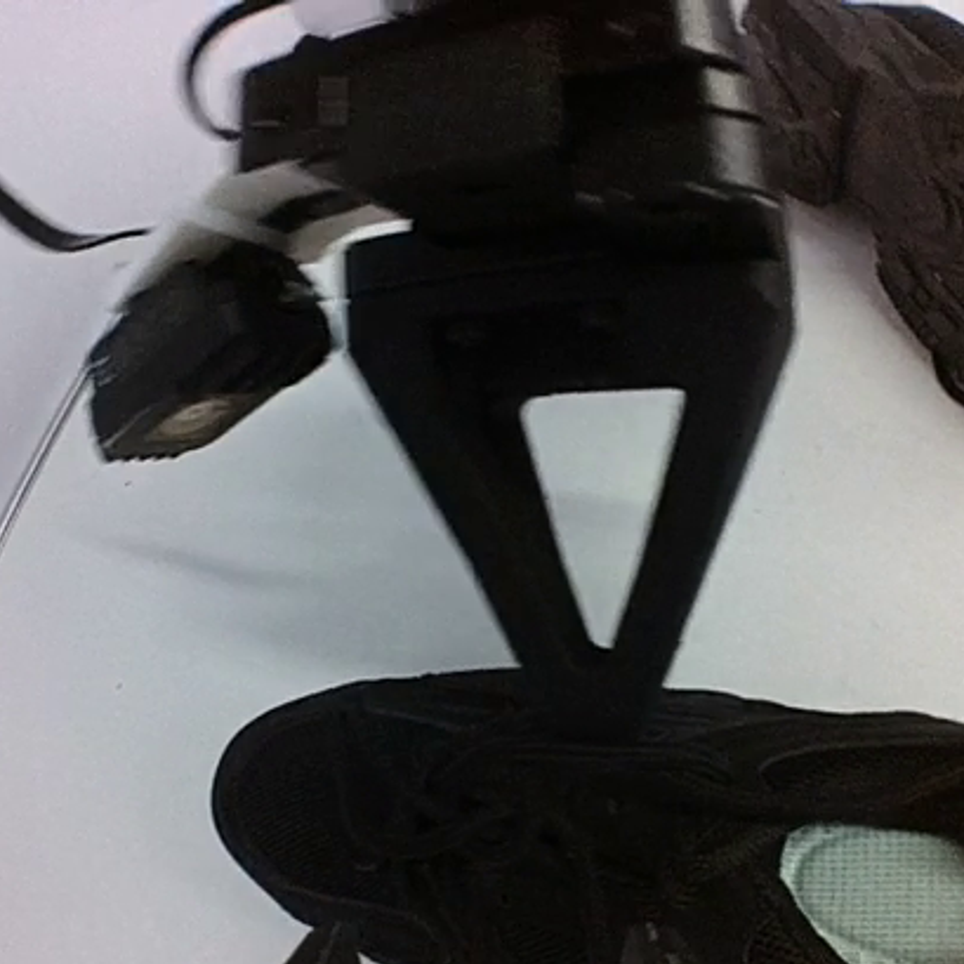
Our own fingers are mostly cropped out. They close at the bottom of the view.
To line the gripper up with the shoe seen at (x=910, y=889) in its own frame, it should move 9.6 centimetres right and 5.4 centimetres down.
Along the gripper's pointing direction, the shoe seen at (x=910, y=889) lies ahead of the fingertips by 4.9 centimetres.
